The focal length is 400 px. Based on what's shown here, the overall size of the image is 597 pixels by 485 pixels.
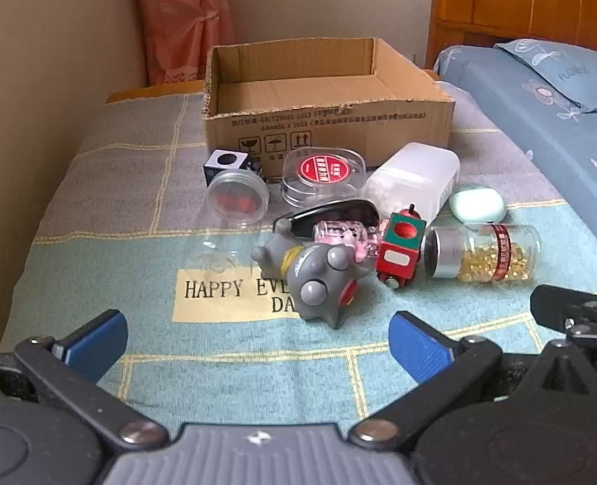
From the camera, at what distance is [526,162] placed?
0.440m

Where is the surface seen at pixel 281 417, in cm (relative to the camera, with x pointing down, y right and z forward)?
(10.7, -0.8, 23.0)

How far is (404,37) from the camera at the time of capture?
4.272 ft

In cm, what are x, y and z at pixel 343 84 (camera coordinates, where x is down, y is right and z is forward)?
(-22.9, 6.9, 55.2)

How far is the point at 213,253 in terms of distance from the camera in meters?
0.329

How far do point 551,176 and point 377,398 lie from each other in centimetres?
72.1

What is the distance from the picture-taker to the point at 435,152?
36.6 centimetres

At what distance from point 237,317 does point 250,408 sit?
0.239ft

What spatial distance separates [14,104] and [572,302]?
547 millimetres

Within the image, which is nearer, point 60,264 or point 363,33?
point 60,264

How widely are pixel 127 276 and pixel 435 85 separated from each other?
1.204 ft

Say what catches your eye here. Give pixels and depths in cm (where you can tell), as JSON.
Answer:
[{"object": "clear jar", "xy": [237, 197]}, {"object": "red toy train", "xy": [400, 247], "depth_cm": 27.1}, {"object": "round red-labelled box", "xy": [320, 174], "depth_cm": 34.3}, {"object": "small black-and-white cube", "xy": [225, 164], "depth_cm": 35.3}, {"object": "mint case", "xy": [475, 204], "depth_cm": 34.6}, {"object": "open cardboard box", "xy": [327, 114], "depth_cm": 35.6}]

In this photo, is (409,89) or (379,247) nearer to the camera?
(379,247)

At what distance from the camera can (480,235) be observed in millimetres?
284

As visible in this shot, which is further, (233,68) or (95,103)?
(95,103)

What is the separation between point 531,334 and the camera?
0.269 meters

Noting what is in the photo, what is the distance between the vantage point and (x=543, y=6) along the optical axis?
1048 millimetres

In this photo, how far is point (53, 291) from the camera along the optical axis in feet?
0.948
